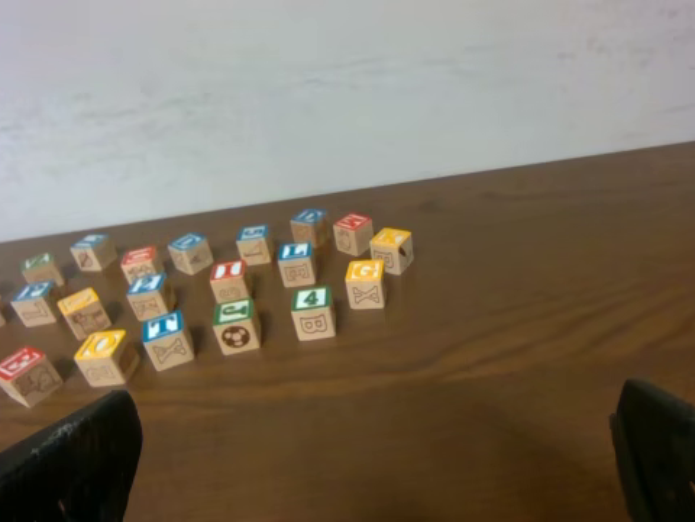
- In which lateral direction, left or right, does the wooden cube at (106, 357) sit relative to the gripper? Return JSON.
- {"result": "left"}
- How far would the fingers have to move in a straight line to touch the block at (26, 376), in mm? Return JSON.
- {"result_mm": 353}
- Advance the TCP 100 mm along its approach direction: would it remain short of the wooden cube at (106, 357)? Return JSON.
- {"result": true}
